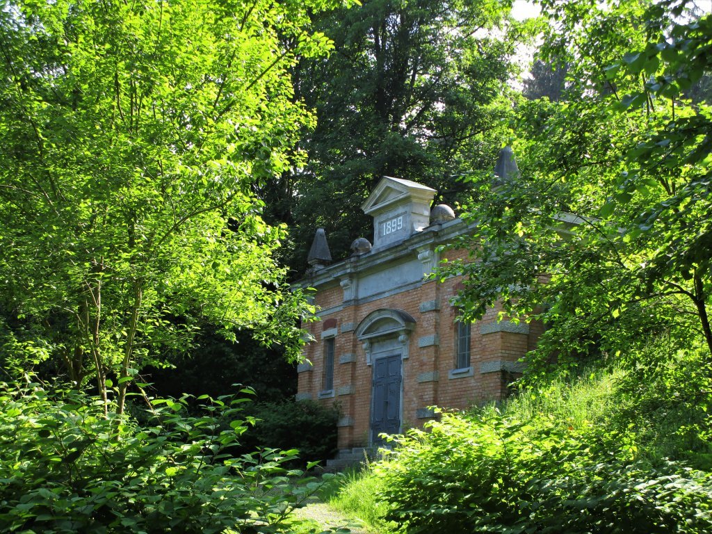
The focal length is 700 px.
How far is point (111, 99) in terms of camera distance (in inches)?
323

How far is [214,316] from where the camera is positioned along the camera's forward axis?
33.6 feet

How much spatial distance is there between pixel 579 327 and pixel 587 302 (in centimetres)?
29

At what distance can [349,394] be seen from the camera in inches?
749

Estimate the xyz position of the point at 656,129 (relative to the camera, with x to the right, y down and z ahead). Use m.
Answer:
(2.66, -1.21, 6.18)

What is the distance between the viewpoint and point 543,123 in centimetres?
746

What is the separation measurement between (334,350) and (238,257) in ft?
36.5

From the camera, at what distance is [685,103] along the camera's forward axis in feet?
23.3

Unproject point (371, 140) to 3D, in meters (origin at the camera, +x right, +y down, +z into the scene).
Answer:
(0.62, -4.96, 27.53)

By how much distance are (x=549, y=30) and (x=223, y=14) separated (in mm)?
3750

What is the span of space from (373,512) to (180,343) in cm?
393

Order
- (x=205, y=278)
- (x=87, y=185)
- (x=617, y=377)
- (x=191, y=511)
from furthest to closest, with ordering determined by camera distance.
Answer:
1. (x=617, y=377)
2. (x=205, y=278)
3. (x=87, y=185)
4. (x=191, y=511)

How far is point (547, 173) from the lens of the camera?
727cm

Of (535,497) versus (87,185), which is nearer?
(535,497)

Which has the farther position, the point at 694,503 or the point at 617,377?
the point at 617,377

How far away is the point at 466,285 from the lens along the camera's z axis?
748 centimetres

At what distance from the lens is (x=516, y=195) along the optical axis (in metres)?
7.09

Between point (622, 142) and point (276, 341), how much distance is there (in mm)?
6312

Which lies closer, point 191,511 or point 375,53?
point 191,511

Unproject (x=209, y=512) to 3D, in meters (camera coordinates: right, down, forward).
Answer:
(-0.91, 1.52, 4.34)

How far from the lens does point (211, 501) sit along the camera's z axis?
14.2 ft

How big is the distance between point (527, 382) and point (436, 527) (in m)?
2.06

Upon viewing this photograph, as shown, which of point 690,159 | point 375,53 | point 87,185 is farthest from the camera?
point 375,53
